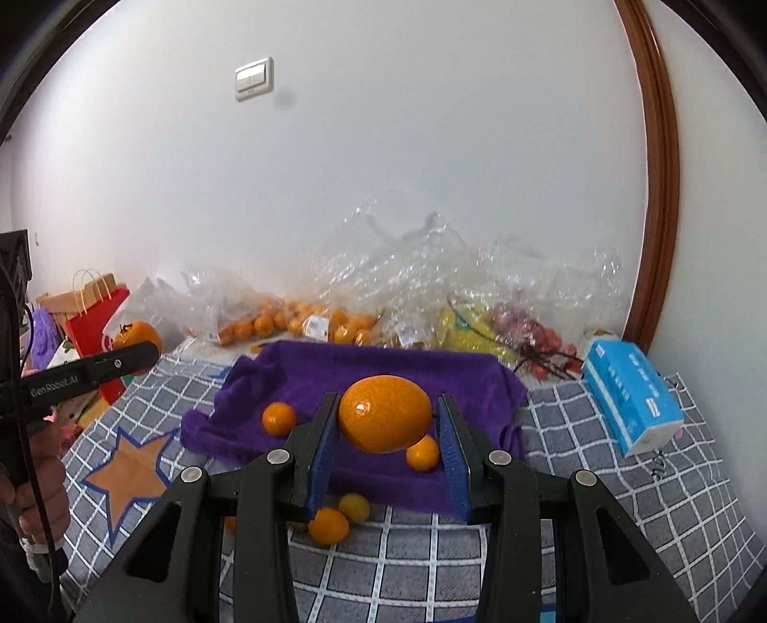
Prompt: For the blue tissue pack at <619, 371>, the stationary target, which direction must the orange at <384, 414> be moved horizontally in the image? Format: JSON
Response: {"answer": "right"}

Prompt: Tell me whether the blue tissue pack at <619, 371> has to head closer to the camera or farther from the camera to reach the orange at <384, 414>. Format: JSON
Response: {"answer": "closer"}

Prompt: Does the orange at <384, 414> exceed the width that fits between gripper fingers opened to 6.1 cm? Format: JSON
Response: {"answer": false}

